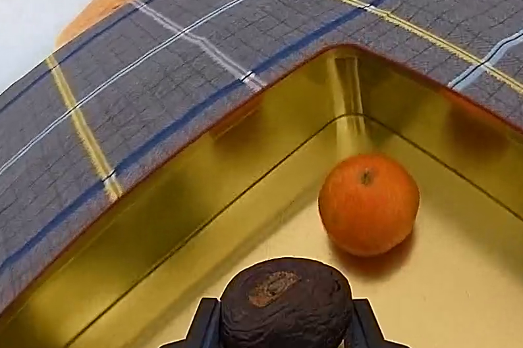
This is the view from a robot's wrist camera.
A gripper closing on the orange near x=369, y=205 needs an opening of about 4.0 cm.
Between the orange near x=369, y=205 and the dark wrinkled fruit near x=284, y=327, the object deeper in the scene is the orange.
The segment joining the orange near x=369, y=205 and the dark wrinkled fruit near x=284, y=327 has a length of 6.3 cm.
